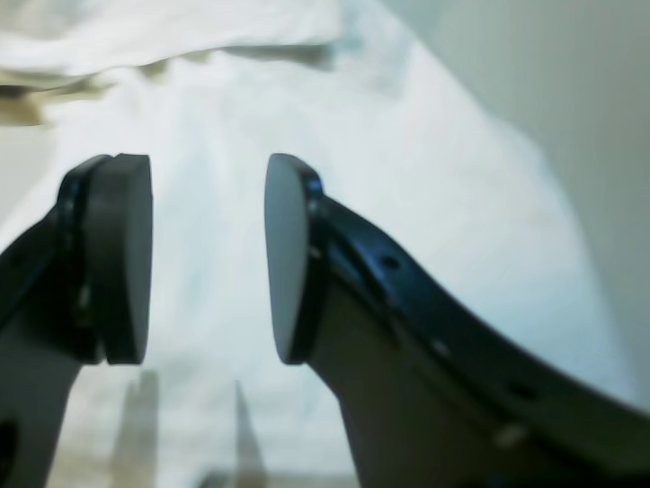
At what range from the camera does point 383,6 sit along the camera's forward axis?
0.300 m

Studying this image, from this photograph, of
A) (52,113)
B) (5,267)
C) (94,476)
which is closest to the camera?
(5,267)

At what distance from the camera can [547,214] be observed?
0.242m

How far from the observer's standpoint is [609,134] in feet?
0.890

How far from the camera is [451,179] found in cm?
24.3

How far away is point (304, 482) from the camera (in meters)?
0.177

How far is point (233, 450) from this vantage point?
0.579 ft

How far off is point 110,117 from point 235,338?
5.22 inches

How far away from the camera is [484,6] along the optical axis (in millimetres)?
310

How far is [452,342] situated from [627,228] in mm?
213

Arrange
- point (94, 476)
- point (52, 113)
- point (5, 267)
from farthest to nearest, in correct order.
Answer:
point (52, 113)
point (94, 476)
point (5, 267)

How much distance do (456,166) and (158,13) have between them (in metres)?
0.187

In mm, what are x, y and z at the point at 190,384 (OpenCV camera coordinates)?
(-51, 53, 183)

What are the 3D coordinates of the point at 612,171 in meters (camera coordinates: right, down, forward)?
(0.133, -0.035, 0.260)

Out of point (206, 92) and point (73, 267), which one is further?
point (206, 92)

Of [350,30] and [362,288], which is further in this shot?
[350,30]

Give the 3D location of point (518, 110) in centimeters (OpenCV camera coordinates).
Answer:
(9.7, -6.9, 27.2)

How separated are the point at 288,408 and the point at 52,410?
11.5 cm

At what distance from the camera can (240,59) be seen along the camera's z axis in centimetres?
26.4

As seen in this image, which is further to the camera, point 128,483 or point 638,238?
point 638,238

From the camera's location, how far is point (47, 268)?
0.245 ft

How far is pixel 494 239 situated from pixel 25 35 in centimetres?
27.3

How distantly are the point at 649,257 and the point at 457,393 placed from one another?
216 mm
